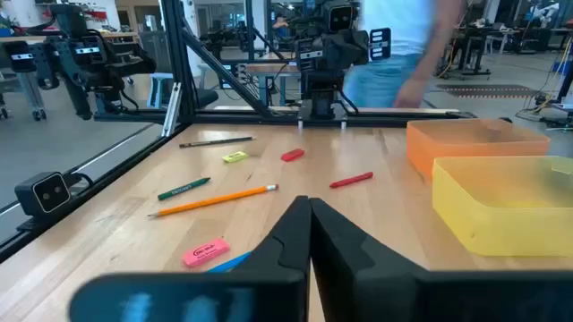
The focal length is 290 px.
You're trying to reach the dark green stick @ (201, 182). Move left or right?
left

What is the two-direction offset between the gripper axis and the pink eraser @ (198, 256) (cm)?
left: 10.6 cm, down: 15.3 cm

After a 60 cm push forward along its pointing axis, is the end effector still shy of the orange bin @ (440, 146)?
nope

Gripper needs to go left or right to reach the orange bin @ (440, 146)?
right

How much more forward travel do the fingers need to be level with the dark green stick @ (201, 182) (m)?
0.337 m

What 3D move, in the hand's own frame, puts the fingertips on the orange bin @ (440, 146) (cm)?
right: 22.9 cm, down: 8.1 cm, forward: 33.1 cm

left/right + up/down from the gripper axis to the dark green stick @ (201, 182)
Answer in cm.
left: 14.8 cm, down: 14.4 cm

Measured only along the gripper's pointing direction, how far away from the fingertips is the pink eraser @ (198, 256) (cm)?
16.4 cm

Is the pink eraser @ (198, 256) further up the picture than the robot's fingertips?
nope

